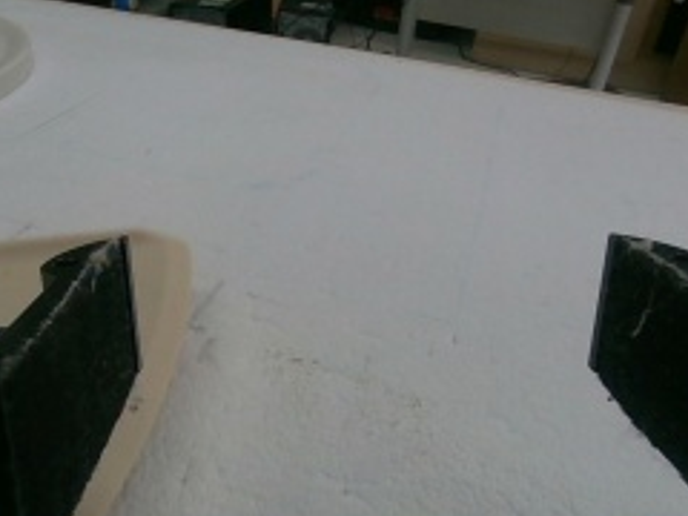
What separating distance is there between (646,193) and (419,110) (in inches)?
4.74

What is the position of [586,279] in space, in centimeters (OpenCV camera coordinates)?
(8.4, 0.7, 22.4)

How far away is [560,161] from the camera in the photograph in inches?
11.90

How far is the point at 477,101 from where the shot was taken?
1.180 feet

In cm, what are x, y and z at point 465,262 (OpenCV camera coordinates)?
(4.3, 0.1, 22.5)

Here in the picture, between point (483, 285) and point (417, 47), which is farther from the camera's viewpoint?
point (417, 47)

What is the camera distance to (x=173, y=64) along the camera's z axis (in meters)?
0.368

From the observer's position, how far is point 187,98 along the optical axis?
0.326m

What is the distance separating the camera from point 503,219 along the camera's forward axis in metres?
0.253

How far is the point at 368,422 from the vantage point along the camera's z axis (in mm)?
162

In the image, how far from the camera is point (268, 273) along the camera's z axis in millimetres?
208

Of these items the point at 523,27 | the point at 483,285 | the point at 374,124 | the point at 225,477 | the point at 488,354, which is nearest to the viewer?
the point at 225,477

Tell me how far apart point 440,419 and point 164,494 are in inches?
2.81

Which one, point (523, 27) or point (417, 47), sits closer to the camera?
point (523, 27)

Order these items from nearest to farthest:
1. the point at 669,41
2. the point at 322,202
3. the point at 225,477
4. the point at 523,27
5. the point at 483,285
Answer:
the point at 225,477 < the point at 483,285 < the point at 322,202 < the point at 523,27 < the point at 669,41

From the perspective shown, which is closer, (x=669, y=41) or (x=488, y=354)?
(x=488, y=354)

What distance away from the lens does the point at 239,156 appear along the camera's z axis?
0.910ft

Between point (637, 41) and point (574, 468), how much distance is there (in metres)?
2.353

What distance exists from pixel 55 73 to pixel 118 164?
0.124 meters

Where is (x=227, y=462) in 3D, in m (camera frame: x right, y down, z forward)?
(-0.028, 0.049, 0.147)

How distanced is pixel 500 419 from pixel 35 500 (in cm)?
12.7

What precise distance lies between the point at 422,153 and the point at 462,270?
9.3cm

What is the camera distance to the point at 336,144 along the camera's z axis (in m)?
0.296
